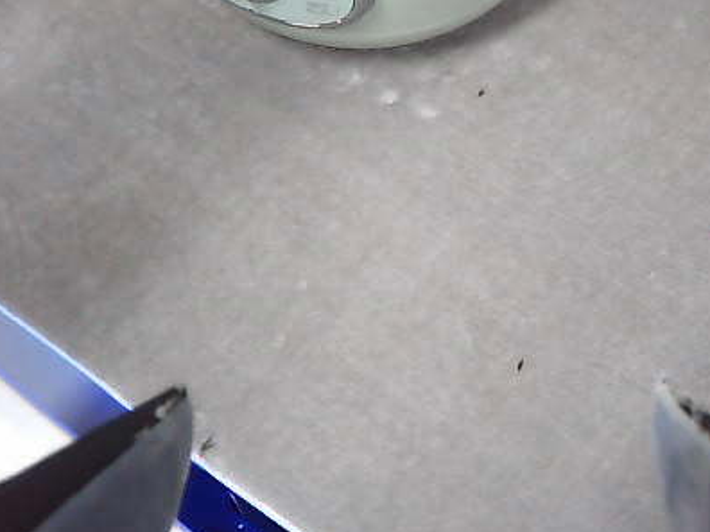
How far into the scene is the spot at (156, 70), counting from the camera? Around 0.493 metres.
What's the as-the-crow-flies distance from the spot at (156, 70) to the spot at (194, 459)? Around 0.230 metres.
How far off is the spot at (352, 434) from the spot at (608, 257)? Around 0.166 metres.
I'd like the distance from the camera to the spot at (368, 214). Around 0.449 metres.
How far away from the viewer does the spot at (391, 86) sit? Around 0.477 metres.
